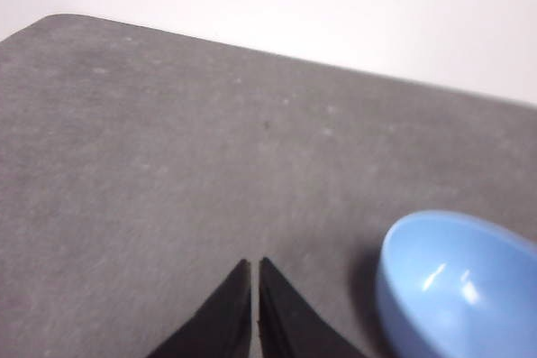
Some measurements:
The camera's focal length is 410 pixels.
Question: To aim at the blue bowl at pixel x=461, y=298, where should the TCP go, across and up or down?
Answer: 5.8 inches to the right, 4.7 inches down

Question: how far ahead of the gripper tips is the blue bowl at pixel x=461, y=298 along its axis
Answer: 5.6 inches

